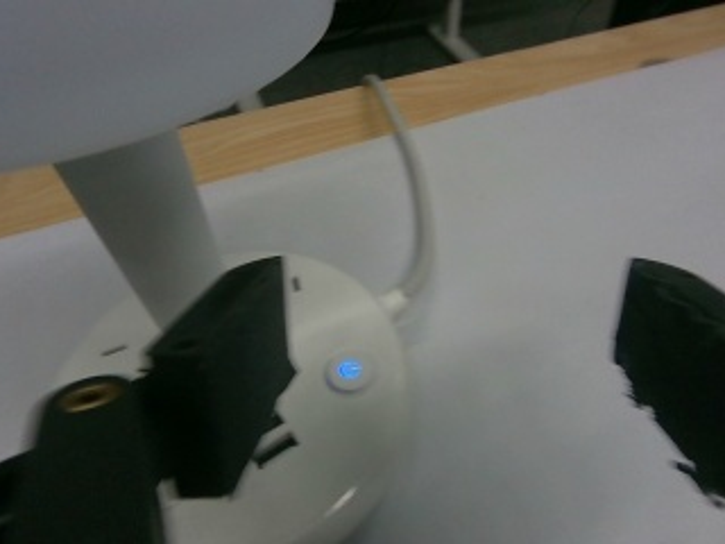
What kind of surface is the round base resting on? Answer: A white tabletop
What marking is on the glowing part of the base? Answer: A power symbol
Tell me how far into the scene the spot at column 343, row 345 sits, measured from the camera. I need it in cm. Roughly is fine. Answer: ~17 centimeters
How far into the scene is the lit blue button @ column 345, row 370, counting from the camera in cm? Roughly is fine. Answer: ~17 centimeters
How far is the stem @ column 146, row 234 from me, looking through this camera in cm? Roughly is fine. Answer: ~11 centimeters
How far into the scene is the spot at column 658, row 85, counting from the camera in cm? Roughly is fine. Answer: ~33 centimeters
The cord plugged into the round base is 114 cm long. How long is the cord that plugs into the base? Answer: The cord is 114 cm long.
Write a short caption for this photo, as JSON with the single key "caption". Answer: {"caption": "A white lamp-like device with its power light on, seen between dark gripper fingers"}
